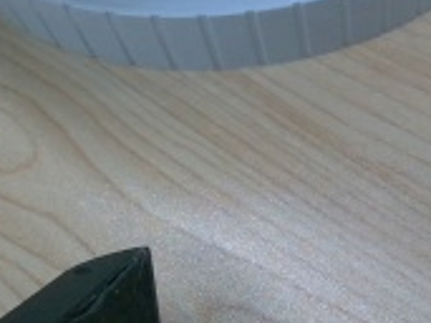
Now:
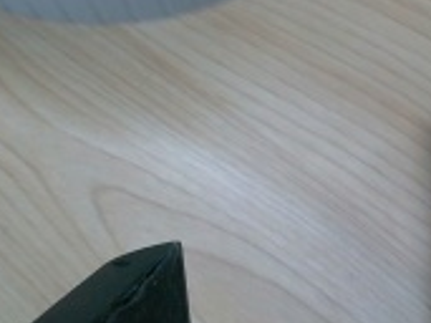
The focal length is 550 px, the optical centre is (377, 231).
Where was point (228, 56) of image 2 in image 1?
[392, 108]
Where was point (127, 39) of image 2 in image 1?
[250, 87]
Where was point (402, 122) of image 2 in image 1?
out of view
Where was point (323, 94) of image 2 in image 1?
out of view
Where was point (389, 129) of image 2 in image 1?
out of view
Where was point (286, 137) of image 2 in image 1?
out of view
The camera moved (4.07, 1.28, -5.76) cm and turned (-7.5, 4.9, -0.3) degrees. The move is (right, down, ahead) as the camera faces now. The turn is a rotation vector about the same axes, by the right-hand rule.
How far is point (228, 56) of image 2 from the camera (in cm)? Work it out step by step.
In image 1: (392, 108)
Lens distortion: small
Corrected for the turn = (392, 108) rotated by (7.5, -4.9, 0.3) degrees = (345, 29)
Disparity in x = 345 - 228 = 117 px
Pixels from centre = 345 - 377 = -32 px
Depth = (focal length * move right - pixels from centre * move ahead) / disparity = (550 * 4.07 - (-32) * (-5.76)) / 117 = (2238.5 - 184.32) / 117 = 2054.18 / 117 = 17.6 cm
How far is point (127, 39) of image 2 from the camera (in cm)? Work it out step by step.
In image 1: (250, 87)
Lens distortion: small
Corrected for the turn = (250, 87) rotated by (7.5, -4.9, 0.3) degrees = (193, 1)
Disparity in x = 193 - 127 = 66 px
Pixels from centre = 193 - 377 = -184 px
Depth = (focal length * move right - pixels from centre * move ahead) / disparity = (550 * 4.07 - (-184) * (-5.76)) / 66 = (2238.5 - 1059.84) / 66 = 1178.66 / 66 = 17.9 cm
